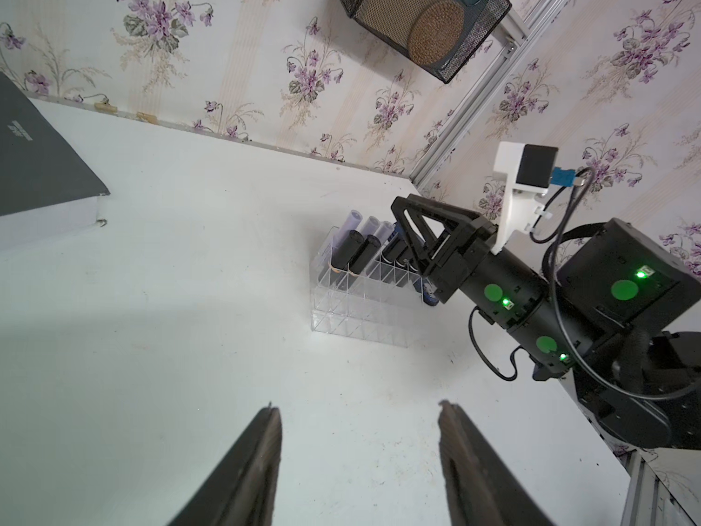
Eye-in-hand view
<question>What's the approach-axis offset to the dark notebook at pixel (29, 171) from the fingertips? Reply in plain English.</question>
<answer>Measured along the approach axis, the fingertips are short of the dark notebook at pixel (29, 171) by 7.6 inches.</answer>
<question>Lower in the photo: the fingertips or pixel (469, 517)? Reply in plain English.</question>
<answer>In the photo, pixel (469, 517) appears lower than the fingertips.</answer>
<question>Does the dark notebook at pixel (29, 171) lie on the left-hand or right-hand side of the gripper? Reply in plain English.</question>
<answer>In the photo, the dark notebook at pixel (29, 171) is found to the left of the gripper.</answer>
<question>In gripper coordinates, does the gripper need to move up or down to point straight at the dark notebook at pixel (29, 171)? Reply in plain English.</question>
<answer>In the end effector's frame, pointing straight at the dark notebook at pixel (29, 171) requires the gripper to move up.</answer>
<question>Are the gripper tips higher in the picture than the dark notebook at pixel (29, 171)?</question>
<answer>No.</answer>
